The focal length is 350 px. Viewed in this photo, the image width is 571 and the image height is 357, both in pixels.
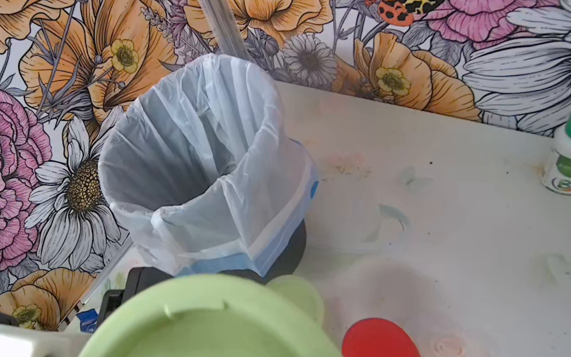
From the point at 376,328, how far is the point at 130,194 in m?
0.314

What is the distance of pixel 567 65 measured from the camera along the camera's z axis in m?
0.524

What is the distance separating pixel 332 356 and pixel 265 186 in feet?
0.897

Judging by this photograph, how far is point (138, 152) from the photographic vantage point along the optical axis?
467 mm

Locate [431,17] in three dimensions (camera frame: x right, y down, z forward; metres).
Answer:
(0.191, -0.207, 0.560)

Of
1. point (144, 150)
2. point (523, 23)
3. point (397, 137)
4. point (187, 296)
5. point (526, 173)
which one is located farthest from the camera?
point (397, 137)

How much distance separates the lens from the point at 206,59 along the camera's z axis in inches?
18.17

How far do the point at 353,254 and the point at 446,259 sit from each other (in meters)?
0.115

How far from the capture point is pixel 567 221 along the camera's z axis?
1.721 ft

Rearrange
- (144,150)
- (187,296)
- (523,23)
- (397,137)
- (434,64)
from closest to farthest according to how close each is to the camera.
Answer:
1. (187,296)
2. (144,150)
3. (523,23)
4. (434,64)
5. (397,137)

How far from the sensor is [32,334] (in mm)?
105

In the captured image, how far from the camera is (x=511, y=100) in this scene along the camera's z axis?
593mm

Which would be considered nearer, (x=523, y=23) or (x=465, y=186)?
(x=523, y=23)

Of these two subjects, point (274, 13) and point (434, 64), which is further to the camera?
point (274, 13)

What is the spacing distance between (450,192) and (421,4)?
0.820 feet

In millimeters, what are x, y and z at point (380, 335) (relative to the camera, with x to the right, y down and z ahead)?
(87, 144, 368)

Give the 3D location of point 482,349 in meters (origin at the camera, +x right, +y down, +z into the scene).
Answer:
(0.217, 0.185, 0.463)

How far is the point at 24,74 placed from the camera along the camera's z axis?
0.487 metres

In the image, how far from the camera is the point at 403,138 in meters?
0.653

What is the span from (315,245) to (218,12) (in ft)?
1.639

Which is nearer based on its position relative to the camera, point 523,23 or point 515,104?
point 523,23

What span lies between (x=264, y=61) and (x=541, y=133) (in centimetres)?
50.3

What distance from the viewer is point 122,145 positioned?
44.2cm
